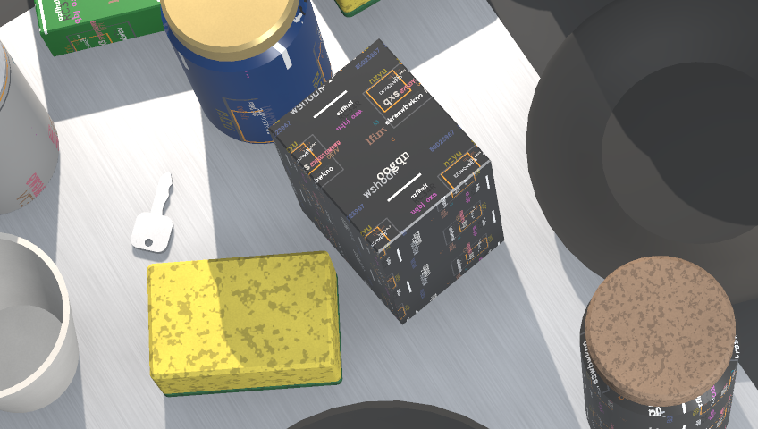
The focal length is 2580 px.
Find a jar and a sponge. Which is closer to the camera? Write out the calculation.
Jar: at (659, 349), depth ≈ 106.8 cm
Sponge: at (244, 323), depth ≈ 119.7 cm
Compare the depths: 106.8 < 119.7
Closer to the camera: jar
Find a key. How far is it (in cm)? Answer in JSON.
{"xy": [155, 222], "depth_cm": 125.4}
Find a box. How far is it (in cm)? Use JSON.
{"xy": [391, 180], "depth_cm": 112.3}
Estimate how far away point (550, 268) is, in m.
1.231
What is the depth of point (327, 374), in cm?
120.2
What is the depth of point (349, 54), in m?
1.274
